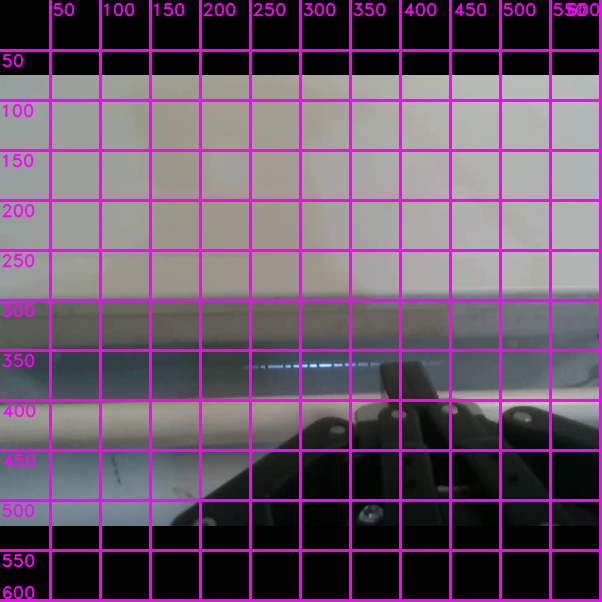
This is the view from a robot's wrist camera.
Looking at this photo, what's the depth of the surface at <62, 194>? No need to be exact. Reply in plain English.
The depth of the surface at <62, 194> is 0.27 m.
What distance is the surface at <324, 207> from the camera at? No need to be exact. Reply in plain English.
The estimated depth of the surface at <324, 207> from the camera is 0.28 m.
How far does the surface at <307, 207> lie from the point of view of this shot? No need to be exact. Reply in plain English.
From where the picture was taken, the surface at <307, 207> is about 0.27 m away.
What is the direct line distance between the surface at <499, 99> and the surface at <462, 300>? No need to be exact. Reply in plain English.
A string stretched from the surface at <499, 99> to the surface at <462, 300> would measure 0.12 m.
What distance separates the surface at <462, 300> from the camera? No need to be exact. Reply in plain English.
The distance between the lens and the surface at <462, 300> is 0.27 m.
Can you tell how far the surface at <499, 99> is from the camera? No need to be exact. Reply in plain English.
By my estimate, the surface at <499, 99> is 0.31 m from the camera.
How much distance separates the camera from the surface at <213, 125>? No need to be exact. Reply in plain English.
Relative to the camera, the surface at <213, 125> sits at a depth of 0.29 m.
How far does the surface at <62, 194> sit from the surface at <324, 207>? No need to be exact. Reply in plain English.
The Euclidean distance from the surface at <324, 207> to the surface at <62, 194> measures 0.12 m.
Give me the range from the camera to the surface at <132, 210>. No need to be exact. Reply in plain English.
The estimated depth of the surface at <132, 210> from the camera is 0.27 m.
